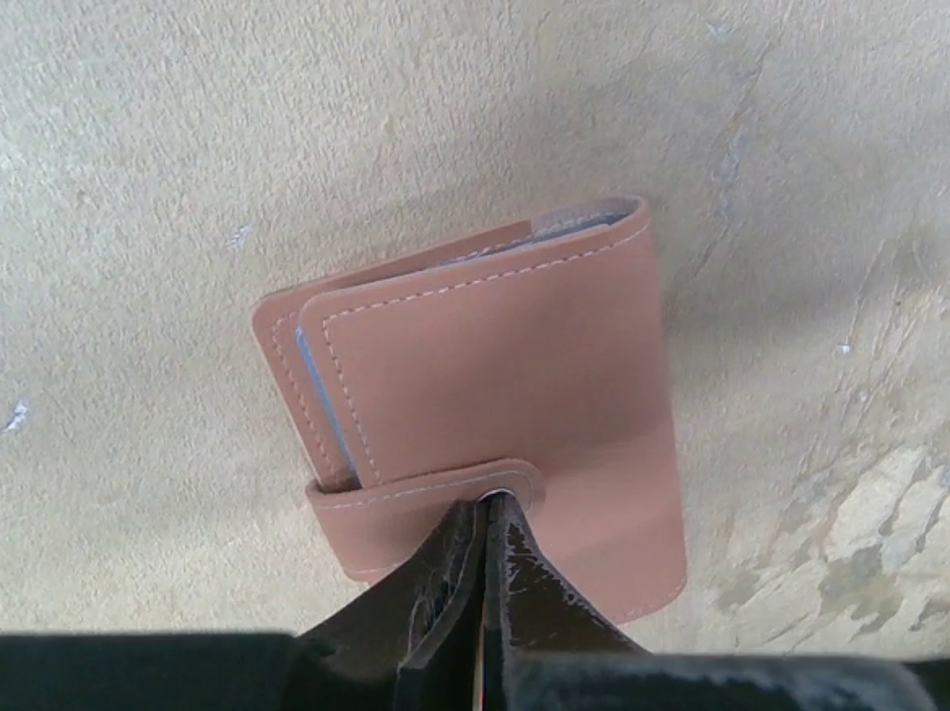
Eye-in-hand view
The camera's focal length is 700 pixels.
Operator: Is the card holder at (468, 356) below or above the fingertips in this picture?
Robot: Above.
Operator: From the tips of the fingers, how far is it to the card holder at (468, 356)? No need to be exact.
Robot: 3 centimetres.
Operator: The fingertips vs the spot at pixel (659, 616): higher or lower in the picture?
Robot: Higher.
